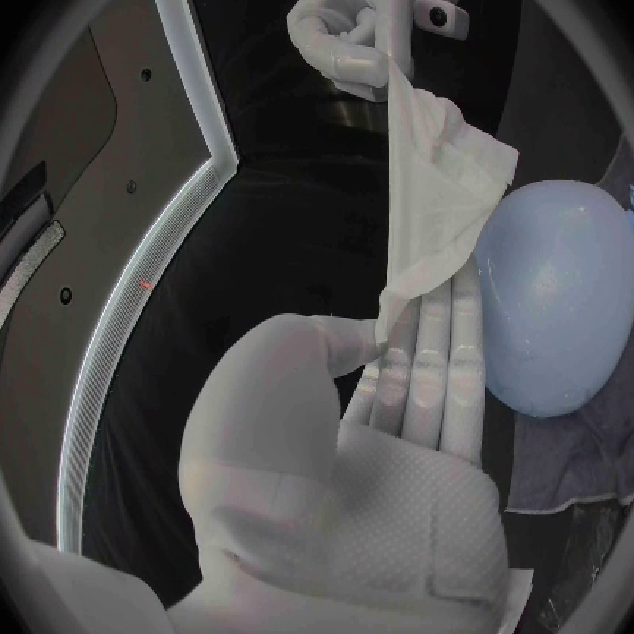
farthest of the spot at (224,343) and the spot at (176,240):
spot at (176,240)
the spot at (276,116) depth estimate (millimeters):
1020
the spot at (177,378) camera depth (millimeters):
824
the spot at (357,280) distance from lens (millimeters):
847
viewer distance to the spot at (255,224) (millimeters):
1092
